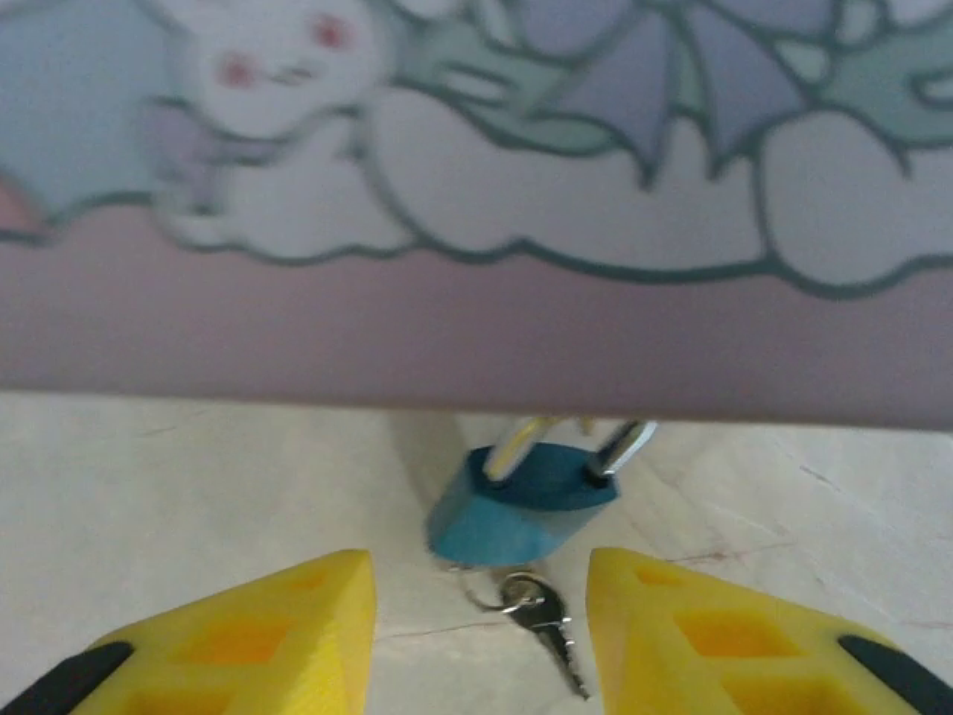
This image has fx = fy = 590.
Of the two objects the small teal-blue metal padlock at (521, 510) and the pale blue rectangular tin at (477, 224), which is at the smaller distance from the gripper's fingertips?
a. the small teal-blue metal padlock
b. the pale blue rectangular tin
a.
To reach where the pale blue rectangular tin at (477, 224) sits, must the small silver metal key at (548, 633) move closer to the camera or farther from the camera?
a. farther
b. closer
b.
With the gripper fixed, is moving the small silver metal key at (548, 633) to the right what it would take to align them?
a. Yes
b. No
b.
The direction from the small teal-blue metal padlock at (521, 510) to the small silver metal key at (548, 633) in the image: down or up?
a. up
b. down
b.
